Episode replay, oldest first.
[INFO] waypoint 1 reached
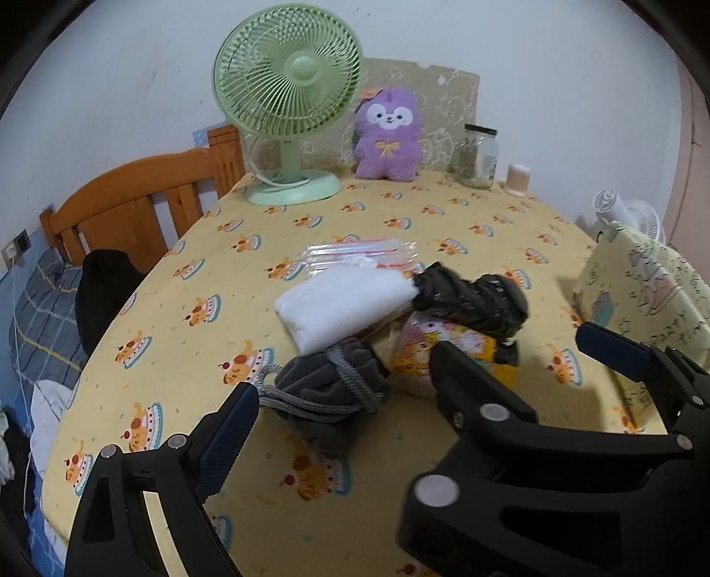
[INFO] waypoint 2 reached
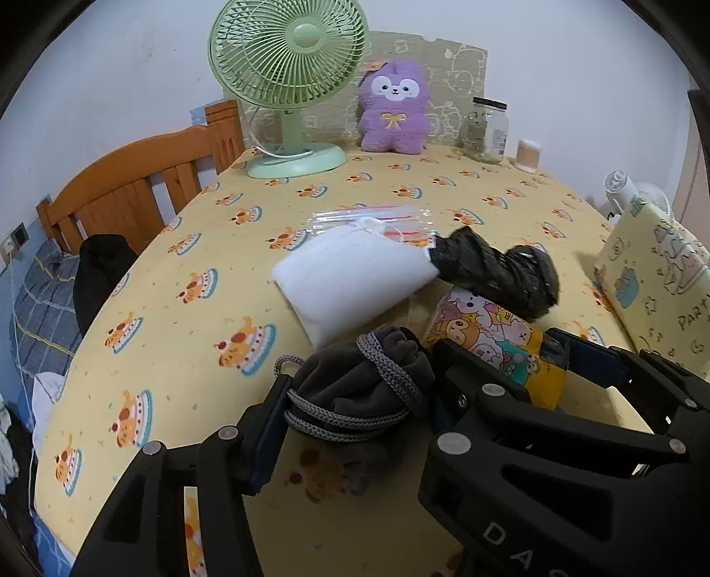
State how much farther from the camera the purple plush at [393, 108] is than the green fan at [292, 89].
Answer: Around 14.9 centimetres
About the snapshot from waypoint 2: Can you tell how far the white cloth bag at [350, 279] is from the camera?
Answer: Around 13.7 centimetres
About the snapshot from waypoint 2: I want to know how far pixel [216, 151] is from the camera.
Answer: Around 48.7 centimetres
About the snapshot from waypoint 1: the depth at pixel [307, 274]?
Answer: Around 25.0 centimetres
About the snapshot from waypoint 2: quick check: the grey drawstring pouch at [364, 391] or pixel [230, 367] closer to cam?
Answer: The grey drawstring pouch at [364, 391]
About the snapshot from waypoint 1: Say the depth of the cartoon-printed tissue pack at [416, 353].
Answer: Around 14.7 centimetres
